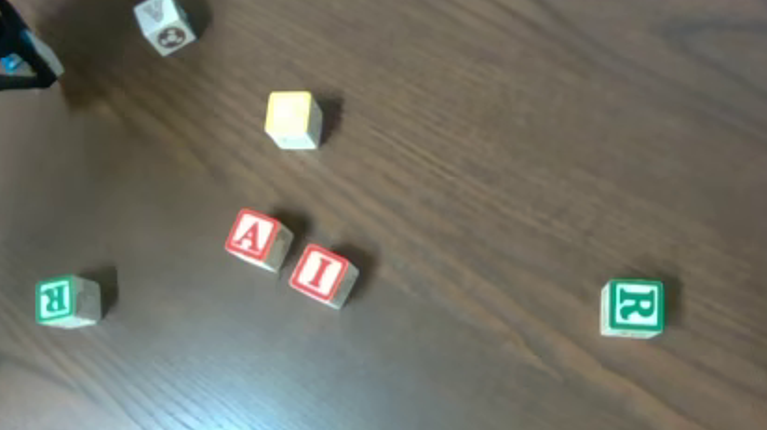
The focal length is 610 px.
Prompt: If the arm carries something sideways from the block at (630, 300) to the green cube at (67, 302), which direction does it move across the picture, right or left?
Response: Left

Prompt: Suppose the block at (630, 300) leans over sideways onto the green cube at (67, 302). Which side of the block at (630, 300) should be propped, left or right, camera's view?
Response: Left

